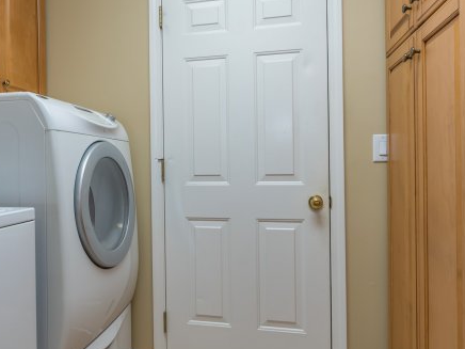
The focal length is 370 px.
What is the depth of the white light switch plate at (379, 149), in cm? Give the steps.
Opposite edges: (380, 133), (380, 162)
Physical size ≈ 13.5 cm
Size in the image = 162 − 133 = 29 px
Depth = focal length × physical size / size in the image = 370 × 13.5 / 29 = 172.2 cm
